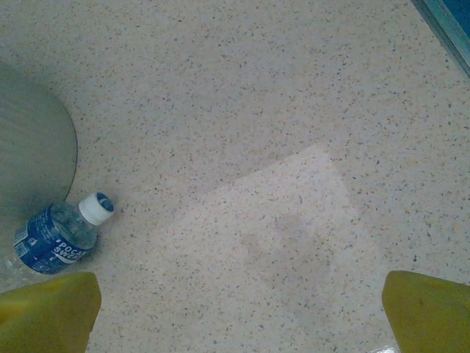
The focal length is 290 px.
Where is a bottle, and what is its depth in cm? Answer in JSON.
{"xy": [57, 235], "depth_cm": 27.3}
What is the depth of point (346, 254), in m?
0.281
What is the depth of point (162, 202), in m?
0.324
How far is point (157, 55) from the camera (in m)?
0.359
